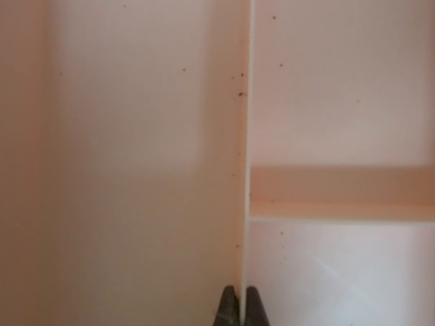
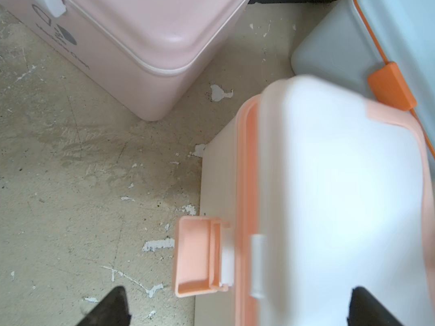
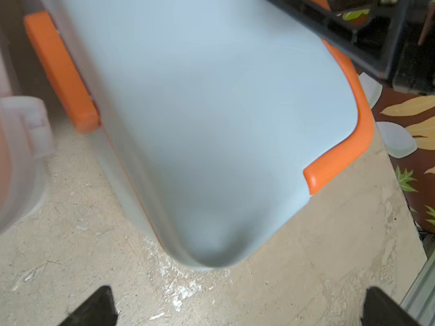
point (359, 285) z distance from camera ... 373 millimeters
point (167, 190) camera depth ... 110 millimeters
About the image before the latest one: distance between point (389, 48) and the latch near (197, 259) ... 244 millimeters
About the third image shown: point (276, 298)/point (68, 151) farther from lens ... point (276, 298)
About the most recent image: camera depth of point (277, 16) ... 144 millimeters
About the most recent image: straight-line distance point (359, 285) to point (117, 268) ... 320 millimeters
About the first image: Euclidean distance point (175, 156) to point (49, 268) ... 60 millimeters
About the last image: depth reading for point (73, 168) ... 238 millimeters
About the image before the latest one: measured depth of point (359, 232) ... 164 millimeters
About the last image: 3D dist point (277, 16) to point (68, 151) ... 193 millimeters
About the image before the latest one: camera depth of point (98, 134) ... 289 millimeters
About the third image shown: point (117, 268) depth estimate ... 245 millimeters
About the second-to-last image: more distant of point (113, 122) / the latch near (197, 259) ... point (113, 122)
